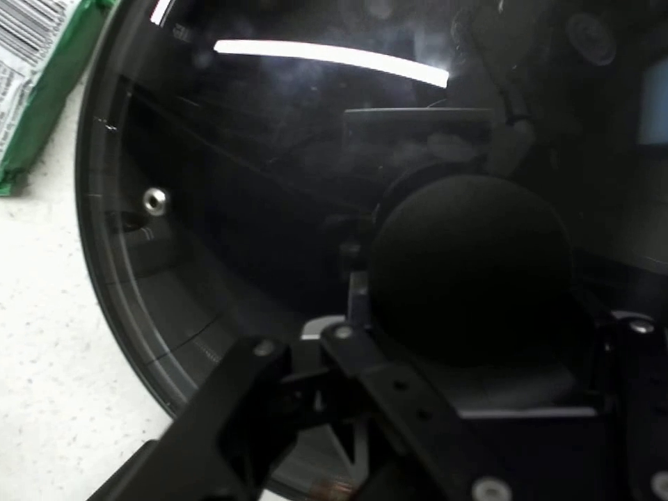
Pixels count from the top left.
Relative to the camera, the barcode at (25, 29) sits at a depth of 8.9 inches.
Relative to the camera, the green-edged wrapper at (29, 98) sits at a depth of 9.4 inches.
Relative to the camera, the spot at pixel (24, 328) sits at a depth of 12.0 inches.
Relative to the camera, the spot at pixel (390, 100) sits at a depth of 8.8 inches.
